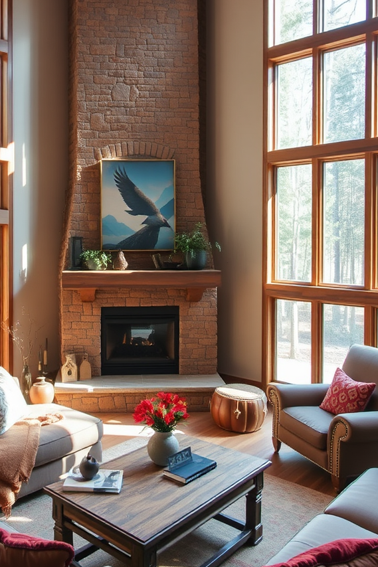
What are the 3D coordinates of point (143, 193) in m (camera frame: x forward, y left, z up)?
(6.08, 0.53, 1.05)

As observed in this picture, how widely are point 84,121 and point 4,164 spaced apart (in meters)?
1.04

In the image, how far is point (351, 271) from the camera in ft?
18.8

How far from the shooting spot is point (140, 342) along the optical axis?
6.32 metres

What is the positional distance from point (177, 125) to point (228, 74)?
91 cm

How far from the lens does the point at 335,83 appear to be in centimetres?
570

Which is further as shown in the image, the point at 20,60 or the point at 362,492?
the point at 20,60

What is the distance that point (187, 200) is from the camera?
20.6 ft

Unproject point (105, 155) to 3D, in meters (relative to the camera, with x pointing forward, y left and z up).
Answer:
(6.02, 0.96, 1.50)

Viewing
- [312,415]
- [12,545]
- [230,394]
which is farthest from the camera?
[230,394]

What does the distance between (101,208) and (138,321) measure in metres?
1.36

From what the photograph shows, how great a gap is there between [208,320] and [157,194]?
1.56 m

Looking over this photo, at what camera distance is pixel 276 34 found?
5983 mm

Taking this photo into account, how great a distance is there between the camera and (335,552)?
174 centimetres

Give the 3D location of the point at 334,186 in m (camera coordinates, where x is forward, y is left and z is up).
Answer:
(5.80, -1.54, 1.05)

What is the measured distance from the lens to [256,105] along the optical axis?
6137 millimetres

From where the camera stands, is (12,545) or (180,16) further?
(180,16)

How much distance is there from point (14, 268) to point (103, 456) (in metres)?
2.43

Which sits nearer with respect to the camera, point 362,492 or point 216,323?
point 362,492

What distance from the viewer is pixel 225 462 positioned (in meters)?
3.41

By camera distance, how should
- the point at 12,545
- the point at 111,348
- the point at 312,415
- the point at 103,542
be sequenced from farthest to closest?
the point at 111,348 → the point at 312,415 → the point at 103,542 → the point at 12,545

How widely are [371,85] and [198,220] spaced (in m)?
2.32

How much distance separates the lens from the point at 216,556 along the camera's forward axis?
312 cm
